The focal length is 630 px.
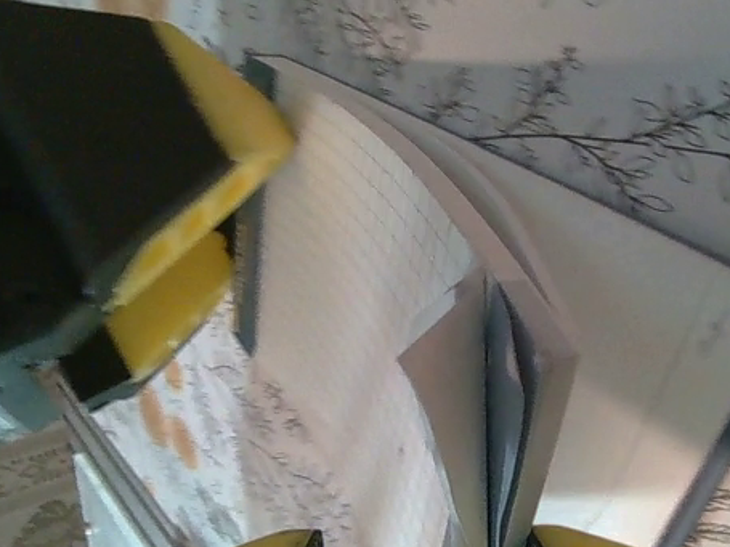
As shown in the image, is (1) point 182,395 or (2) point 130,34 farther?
(1) point 182,395

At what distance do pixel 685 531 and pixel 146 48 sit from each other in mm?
143

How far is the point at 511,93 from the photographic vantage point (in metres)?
0.126

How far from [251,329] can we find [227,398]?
0.070 metres

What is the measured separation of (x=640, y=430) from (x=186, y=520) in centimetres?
29.2

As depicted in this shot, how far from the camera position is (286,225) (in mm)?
178

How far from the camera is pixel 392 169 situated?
14.0 cm

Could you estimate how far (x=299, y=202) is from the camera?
17.1 centimetres

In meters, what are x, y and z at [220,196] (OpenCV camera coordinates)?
(-0.030, -0.016, 0.137)

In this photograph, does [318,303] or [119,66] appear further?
[318,303]

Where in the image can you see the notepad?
(514, 416)

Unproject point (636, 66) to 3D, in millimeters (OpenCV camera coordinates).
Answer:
(46, -35, 105)

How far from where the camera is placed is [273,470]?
245 mm

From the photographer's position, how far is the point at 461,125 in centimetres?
13.7

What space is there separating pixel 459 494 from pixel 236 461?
0.650 feet

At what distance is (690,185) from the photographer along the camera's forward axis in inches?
3.95

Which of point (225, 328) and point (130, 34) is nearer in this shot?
point (130, 34)

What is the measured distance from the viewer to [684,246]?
0.337 ft
